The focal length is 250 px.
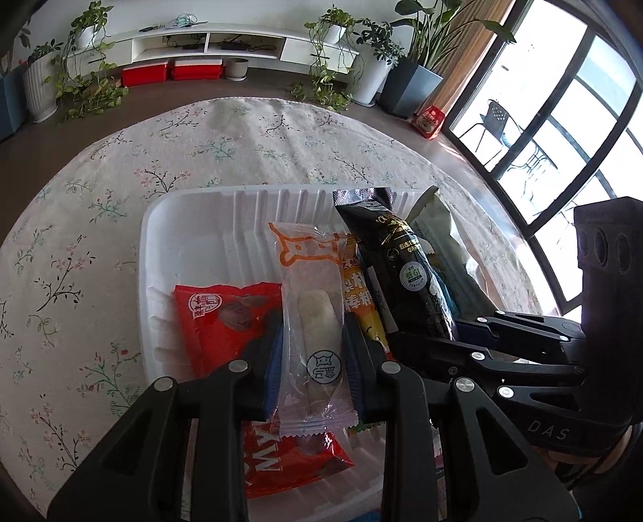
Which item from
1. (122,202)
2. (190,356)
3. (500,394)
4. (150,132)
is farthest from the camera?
(150,132)

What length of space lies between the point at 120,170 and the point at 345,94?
1.85 meters

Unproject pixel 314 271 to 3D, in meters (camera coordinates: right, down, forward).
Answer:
(0.001, 0.007, 0.125)

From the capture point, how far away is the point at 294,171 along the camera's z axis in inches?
9.01

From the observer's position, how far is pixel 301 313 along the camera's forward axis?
0.369ft

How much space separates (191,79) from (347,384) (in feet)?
6.31

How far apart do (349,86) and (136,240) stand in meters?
2.04

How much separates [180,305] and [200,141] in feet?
0.61

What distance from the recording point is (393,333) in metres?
0.12

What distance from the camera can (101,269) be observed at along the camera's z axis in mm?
123

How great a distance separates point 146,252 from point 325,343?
0.10 m

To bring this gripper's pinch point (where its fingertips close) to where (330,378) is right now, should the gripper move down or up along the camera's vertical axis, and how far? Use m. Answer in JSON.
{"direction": "down", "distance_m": 0.019}

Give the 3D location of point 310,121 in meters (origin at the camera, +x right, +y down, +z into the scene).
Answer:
(-0.004, -0.185, 0.299)

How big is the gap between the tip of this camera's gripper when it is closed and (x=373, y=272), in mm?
43

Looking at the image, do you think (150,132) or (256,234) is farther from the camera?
(150,132)

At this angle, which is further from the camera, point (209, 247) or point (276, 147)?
point (276, 147)

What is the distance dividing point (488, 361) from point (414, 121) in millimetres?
2241

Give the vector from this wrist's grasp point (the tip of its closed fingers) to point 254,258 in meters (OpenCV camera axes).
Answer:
(-0.039, -0.034, 0.034)

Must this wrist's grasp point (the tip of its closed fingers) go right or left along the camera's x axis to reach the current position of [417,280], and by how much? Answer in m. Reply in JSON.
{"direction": "right", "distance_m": 0.054}

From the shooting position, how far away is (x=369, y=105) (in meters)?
1.75

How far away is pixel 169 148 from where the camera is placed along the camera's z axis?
7.88 inches

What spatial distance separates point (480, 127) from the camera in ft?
6.16

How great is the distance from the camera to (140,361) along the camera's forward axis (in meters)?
0.11

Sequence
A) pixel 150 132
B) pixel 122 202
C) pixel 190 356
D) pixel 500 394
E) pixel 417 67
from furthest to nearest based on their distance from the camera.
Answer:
pixel 417 67, pixel 150 132, pixel 122 202, pixel 190 356, pixel 500 394

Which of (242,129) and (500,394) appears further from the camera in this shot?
(242,129)

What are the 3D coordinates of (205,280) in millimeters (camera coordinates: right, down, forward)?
(-67, 14, 144)

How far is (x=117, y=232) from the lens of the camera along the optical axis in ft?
0.46
